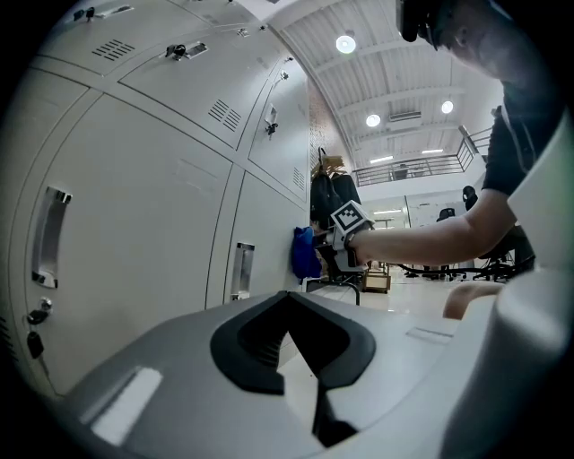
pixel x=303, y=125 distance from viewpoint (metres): 0.54
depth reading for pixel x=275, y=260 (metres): 0.31
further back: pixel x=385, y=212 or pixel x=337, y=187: pixel x=385, y=212
